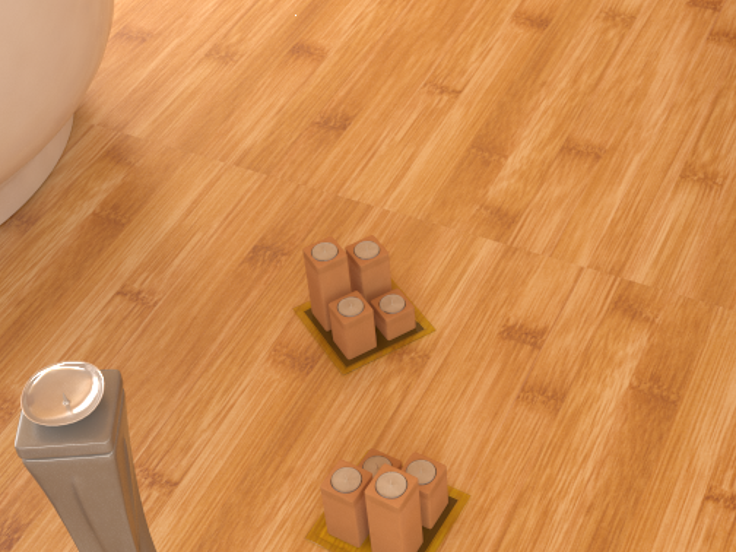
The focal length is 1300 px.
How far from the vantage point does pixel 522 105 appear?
2.04 m

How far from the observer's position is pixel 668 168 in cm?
191

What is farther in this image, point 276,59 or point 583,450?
point 276,59

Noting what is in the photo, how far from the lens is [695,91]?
204 cm

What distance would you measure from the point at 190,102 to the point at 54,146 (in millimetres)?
236

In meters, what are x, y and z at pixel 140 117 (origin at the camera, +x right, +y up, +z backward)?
(-0.37, 0.26, -2.09)

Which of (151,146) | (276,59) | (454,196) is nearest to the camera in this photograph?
(454,196)

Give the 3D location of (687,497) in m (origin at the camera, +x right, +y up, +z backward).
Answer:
(0.37, -0.25, -1.51)

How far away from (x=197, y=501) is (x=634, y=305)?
62 cm

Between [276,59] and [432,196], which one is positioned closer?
[432,196]

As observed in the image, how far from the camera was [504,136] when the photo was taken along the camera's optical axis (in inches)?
78.5

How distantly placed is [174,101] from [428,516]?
93 cm

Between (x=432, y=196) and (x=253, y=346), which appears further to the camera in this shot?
(x=432, y=196)

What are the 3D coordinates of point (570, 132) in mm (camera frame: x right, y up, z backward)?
(313, 223, -1988)

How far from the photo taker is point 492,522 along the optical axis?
151 cm

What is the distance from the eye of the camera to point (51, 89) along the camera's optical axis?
173 cm

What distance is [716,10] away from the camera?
2.19 metres

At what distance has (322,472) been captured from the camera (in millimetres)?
1575

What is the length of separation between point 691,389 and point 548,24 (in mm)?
818

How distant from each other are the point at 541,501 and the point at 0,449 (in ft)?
2.20

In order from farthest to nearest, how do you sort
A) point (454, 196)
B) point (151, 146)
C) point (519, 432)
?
point (151, 146) → point (454, 196) → point (519, 432)

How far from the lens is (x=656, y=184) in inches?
74.4

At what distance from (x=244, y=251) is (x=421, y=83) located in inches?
18.0
